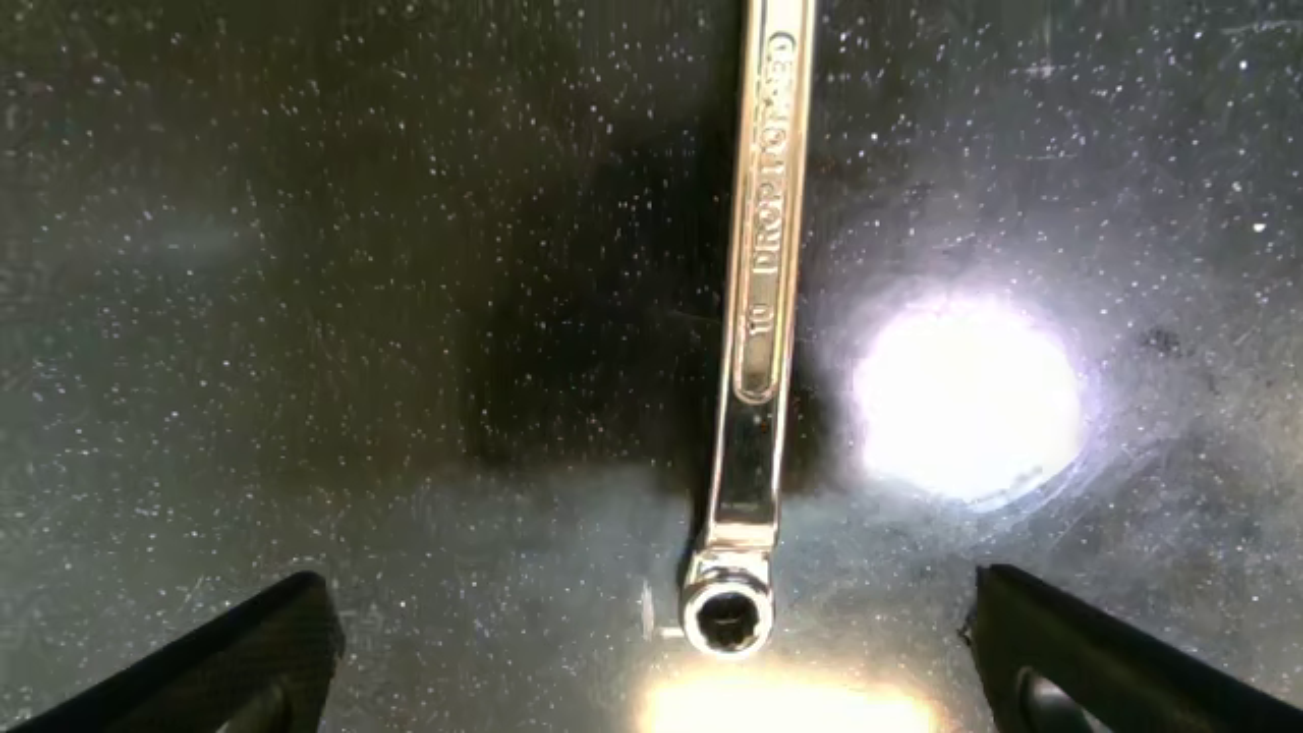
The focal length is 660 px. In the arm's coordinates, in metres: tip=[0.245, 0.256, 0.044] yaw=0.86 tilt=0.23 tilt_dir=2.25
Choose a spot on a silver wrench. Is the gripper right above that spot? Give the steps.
Silver wrench: at (725, 597)
Where the gripper would land: (643, 509)
Gap right in the picture: about 0.016 m
Gap up in the picture: about -0.015 m
Picture right, in the arm's axes = (cos(yaw), sin(yaw)) = (cos(0.86), sin(0.86)) = (0.652, 0.758)
Picture up, in the arm's axes = (-sin(yaw), cos(yaw)) = (-0.758, 0.652)
Move = gap right * picture right + gap up * picture up = 0.016 * (0.652, 0.758) + (-0.015) * (-0.758, 0.652) = (0.022, 0.002) m
Goal = tip + move = (0.245, 0.256) + (0.022, 0.002) = (0.267, 0.258) m
Length of the move = sqrt(0.022^2 + 0.002^2) = 0.022 m
Lined up (within 0.02 m)? 0.022 >= 0.02, so no
